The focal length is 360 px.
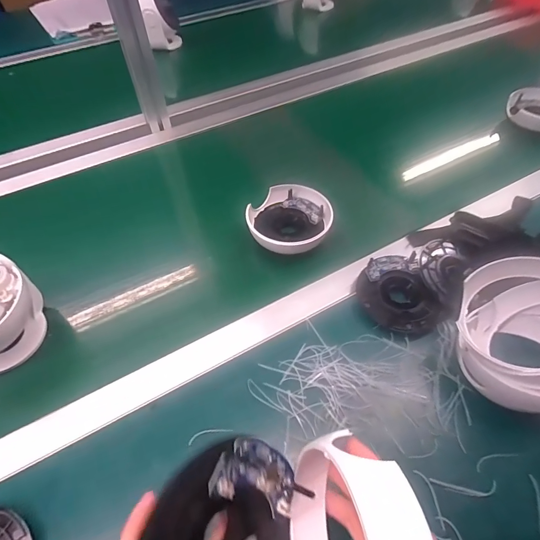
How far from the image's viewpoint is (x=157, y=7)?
845 mm

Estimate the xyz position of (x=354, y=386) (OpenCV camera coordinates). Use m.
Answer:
(0.090, 0.124, 0.388)

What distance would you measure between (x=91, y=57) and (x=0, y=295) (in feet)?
2.86

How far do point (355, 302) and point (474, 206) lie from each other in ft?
2.92

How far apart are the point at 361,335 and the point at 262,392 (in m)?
0.13

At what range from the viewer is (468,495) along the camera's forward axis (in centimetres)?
32.6

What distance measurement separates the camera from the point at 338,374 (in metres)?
0.40

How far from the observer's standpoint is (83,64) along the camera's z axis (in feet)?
3.21

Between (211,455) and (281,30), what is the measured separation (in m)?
1.33

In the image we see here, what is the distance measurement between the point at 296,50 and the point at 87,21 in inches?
24.87

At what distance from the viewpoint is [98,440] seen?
36.2 centimetres

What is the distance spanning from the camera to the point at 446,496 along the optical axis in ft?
1.08

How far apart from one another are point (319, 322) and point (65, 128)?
0.98 meters

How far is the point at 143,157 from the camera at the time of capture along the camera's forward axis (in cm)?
77.7

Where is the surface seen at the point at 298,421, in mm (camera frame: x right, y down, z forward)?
(29, 154, 368)

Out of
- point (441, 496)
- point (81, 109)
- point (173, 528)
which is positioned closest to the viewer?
point (173, 528)

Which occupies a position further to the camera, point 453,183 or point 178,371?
point 453,183

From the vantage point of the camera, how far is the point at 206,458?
0.641 feet

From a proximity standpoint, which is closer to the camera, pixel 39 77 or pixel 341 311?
pixel 341 311

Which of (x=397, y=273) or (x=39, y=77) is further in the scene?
(x=39, y=77)

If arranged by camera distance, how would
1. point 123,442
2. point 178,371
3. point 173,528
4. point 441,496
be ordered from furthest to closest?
point 178,371
point 123,442
point 441,496
point 173,528

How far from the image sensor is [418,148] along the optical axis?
3.671 feet

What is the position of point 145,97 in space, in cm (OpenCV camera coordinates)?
(-22.1, -30.7, 64.5)
